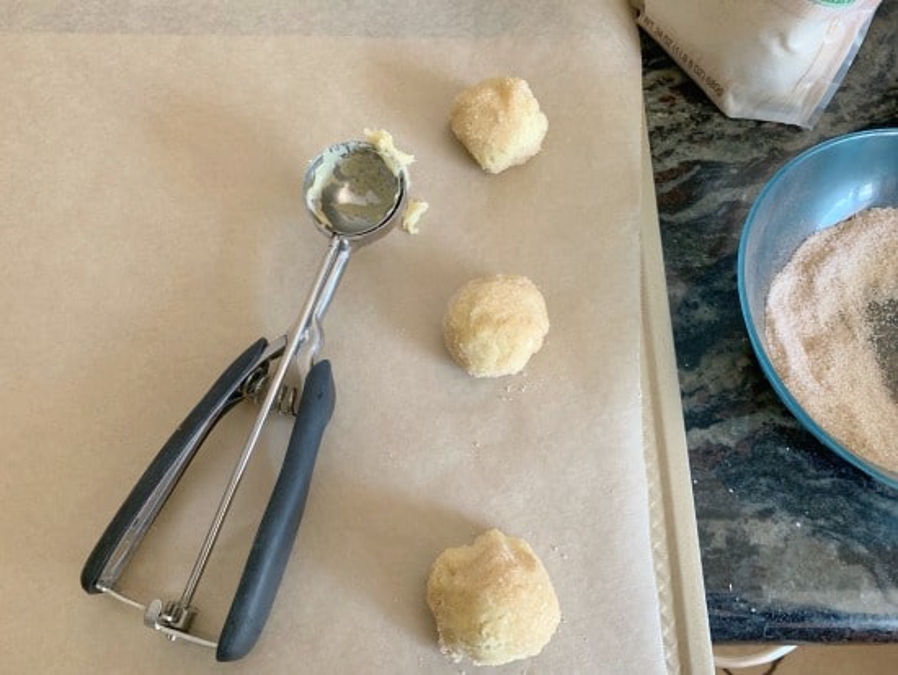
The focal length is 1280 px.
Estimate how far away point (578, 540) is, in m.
0.483
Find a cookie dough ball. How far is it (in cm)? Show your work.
Pixel: (492, 600)
Edge pixels: (449, 549), (536, 654)
Apparent span = sqrt((536 - 449)^2 + (654 - 549)^2) = 136 px
Actual span: about 4.9 cm
Depth = focal length * actual span / apparent span = 1280 * 4.9 / 136 = 46.1 cm
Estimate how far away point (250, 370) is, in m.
0.485
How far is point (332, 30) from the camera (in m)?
0.585
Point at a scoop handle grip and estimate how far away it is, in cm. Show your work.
Pixel: (278, 518)
Edge pixels: (232, 659), (327, 362)
Apparent span = sqrt((327 - 232)^2 + (659 - 362)^2) = 312 px
Actual span: about 11.1 cm
Depth = focal length * actual span / apparent span = 1280 * 11.1 / 312 = 45.5 cm
